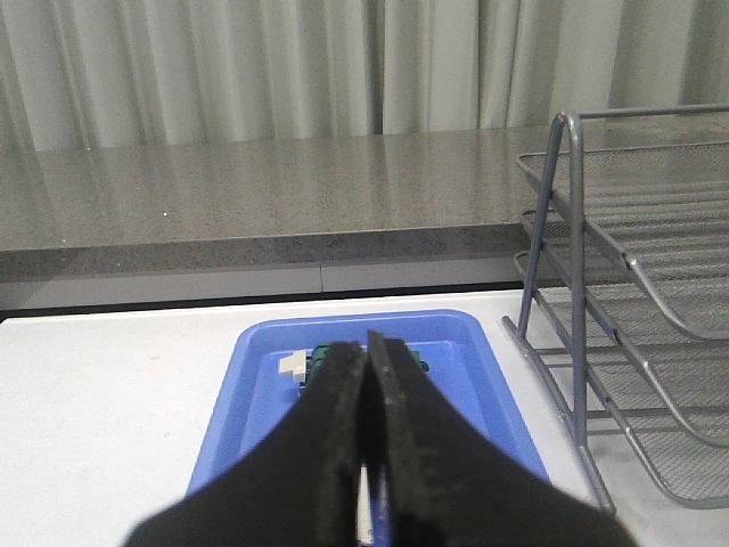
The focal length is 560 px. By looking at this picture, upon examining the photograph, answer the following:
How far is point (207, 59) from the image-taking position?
4.026ft

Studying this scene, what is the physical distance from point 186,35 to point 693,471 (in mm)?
1192

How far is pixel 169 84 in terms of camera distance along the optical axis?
4.026ft

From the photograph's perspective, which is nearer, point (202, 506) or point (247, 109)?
point (202, 506)

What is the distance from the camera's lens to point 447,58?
120.6 centimetres

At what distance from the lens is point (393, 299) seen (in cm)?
73.9

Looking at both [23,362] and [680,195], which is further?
[23,362]

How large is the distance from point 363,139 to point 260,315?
2.061ft

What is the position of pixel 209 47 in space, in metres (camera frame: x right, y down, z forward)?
(-0.337, -0.433, 1.212)

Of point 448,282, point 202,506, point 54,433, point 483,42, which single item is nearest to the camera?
point 202,506

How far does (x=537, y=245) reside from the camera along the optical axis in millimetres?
538

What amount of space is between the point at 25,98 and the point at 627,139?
49.44 inches

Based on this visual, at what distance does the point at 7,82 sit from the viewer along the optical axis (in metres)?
1.238

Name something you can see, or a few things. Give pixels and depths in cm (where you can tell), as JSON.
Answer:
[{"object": "rack", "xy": [638, 286]}, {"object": "blue tray", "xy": [263, 377], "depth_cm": 58.4}]

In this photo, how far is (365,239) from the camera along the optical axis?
71.4 cm

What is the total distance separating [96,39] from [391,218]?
84.9cm

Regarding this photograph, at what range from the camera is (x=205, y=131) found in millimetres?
1301

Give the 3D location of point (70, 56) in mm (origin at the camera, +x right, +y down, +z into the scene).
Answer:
(-640, -415, 1221)
